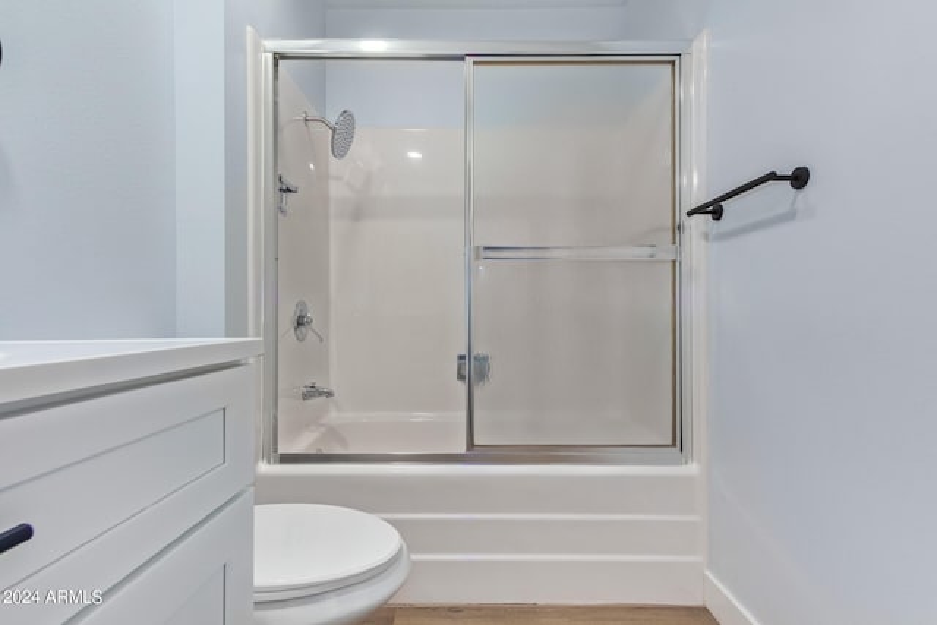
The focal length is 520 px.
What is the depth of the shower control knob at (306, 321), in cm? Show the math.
Endpoints: (300, 300), (320, 342)
Actual size ≈ 19.1 cm
Size in the image = √((320 − 300)² + (342 − 300)²) = 47 px
Depth = focal length × actual size ÷ size in the image = 520 × 19.1 ÷ 47 = 211.3 cm
